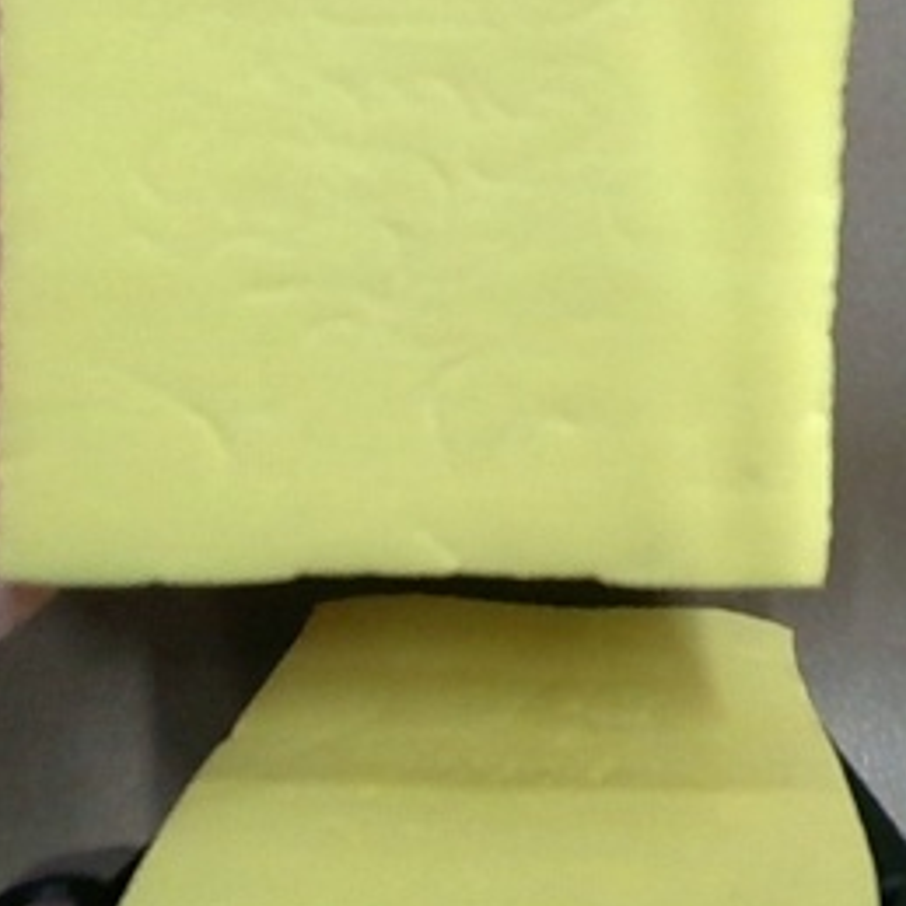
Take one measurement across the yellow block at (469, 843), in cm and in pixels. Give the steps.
Actual size ~ 5.6 cm
Endpoints: (155, 843), (865, 843)
Apparent size = 865 - 155 = 710 px
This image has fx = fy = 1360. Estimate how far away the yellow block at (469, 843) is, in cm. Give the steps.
Depth = focal length * actual size / apparent size = 1360 * 5.6 / 710 = 10.7 cm
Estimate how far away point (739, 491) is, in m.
0.101
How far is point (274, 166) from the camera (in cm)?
9.9
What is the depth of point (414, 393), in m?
0.100
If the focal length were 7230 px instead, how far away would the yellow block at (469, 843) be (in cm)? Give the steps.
Depth = focal length * actual size / apparent size = 7230 * 5.6 / 710 = 57.0 cm
